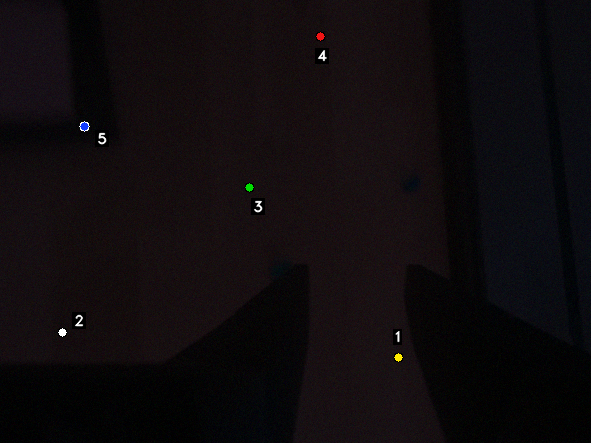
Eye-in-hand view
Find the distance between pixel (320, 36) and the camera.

30.9 cm.

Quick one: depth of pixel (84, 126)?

24.6 cm.

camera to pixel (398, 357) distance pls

31.2 cm.

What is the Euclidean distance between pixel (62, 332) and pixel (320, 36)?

27.2 cm.

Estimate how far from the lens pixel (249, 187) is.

28.3 cm.

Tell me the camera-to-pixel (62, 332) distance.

24.1 cm.

